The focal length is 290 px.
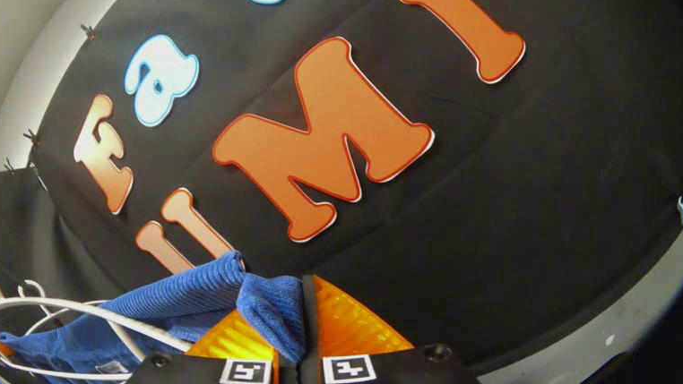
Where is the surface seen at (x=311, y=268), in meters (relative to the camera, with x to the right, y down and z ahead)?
(-0.059, 0.192, 0.606)

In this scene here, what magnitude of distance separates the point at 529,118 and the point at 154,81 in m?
0.878

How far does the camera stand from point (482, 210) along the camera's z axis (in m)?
0.541

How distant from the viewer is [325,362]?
0.078 meters

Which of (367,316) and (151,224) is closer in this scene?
(367,316)

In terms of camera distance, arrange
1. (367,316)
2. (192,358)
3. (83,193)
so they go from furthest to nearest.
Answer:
(83,193)
(367,316)
(192,358)

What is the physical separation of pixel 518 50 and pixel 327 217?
0.568 metres

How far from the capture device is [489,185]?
52.6 centimetres

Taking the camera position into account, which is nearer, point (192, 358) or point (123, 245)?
point (192, 358)

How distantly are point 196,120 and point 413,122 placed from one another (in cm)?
45.9

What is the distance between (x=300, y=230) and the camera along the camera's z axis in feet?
1.910

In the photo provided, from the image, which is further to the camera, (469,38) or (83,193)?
(83,193)

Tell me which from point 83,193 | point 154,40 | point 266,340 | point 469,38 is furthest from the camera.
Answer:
point 83,193

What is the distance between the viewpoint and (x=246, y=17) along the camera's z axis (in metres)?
0.494

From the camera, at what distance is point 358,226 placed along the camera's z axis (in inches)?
22.55

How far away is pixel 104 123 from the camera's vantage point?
0.595 metres

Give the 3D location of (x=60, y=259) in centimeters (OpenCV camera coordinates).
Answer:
(-79.2, 27.6, 51.6)

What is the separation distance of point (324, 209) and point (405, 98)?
287 millimetres

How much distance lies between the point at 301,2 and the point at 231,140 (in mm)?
372

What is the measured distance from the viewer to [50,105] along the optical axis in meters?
0.626

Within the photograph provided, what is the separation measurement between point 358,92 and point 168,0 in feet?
2.017

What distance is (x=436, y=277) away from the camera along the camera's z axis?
59.2cm

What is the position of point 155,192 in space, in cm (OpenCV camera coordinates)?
(-45.4, 1.4, 60.4)
